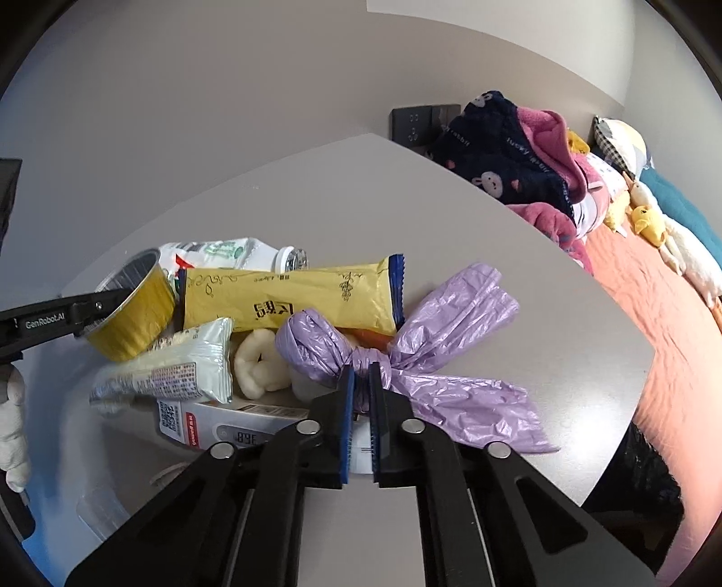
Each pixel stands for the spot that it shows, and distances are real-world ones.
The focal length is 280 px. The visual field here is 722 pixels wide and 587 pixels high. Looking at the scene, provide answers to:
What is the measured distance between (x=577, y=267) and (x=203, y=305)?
1.046 ft

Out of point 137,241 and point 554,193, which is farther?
point 554,193

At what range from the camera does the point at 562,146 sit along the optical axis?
28.6 cm

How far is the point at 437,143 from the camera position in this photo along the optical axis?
434 mm

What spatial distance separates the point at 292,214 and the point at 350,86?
24.1 cm

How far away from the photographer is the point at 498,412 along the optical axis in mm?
121

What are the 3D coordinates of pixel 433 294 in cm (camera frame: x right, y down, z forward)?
(4.2, -0.6, 15.8)

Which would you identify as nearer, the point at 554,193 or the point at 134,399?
the point at 134,399

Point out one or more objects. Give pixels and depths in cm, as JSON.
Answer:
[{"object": "white plastic bottle", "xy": [235, 253], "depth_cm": 18.8}, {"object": "tied purple plastic bag", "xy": [432, 340], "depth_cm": 14.2}, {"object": "pale crinkled packet", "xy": [181, 366], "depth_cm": 12.0}, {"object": "white printed box", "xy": [217, 420], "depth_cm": 11.8}, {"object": "yellow snack wrapper", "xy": [293, 298], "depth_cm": 14.6}]

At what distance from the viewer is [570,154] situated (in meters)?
0.284

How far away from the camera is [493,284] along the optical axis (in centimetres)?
16.0

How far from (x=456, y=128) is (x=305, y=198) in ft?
1.035

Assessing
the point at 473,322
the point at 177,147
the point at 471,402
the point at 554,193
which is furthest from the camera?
the point at 554,193

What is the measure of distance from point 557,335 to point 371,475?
166mm

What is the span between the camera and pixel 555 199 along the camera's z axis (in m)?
0.315

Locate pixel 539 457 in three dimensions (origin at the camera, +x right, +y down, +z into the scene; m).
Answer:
(0.110, 0.095, 0.125)

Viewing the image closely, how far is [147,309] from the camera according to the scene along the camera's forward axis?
12.7 centimetres

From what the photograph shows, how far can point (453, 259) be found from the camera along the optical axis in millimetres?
220
